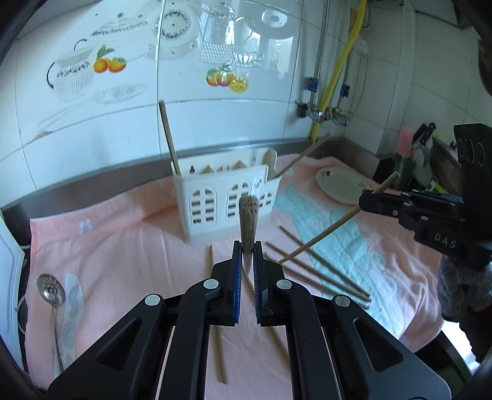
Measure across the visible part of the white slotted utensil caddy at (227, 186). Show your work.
Physical size ≈ 15.2 cm
Endpoints: (222, 152), (235, 233)
Size in pixels = √((235 - 222)² + (233 - 152)²) = 82 px
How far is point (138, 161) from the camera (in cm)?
33.4
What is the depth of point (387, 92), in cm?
43.3
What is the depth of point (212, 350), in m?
0.187
